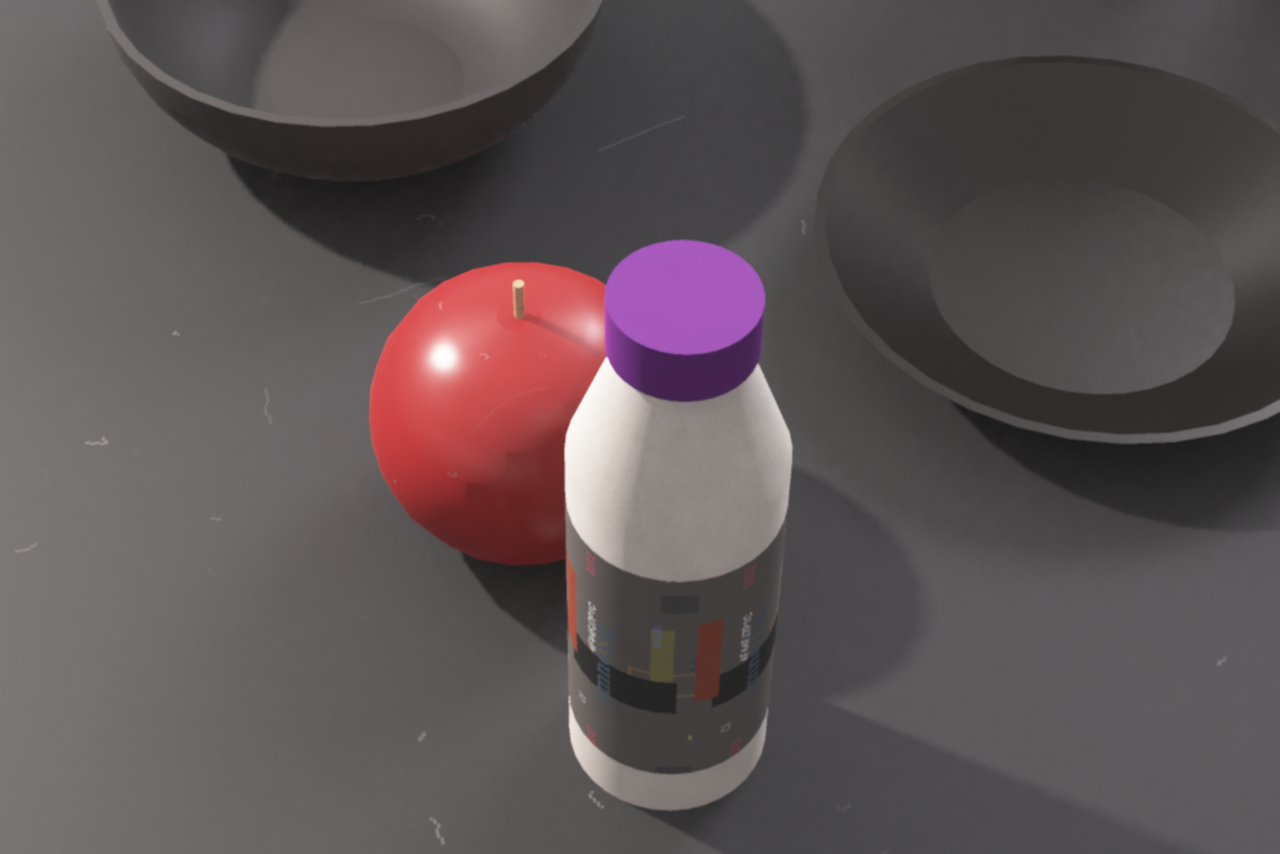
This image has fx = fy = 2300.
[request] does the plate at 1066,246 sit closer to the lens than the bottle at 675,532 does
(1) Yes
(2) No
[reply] 2
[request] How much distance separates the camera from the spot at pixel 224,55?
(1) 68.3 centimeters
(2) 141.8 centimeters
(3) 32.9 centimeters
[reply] 1
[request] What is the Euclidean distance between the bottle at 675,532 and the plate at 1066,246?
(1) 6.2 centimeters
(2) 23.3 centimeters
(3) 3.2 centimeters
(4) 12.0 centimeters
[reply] 2
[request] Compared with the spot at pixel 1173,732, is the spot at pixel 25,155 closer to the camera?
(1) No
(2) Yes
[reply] 1
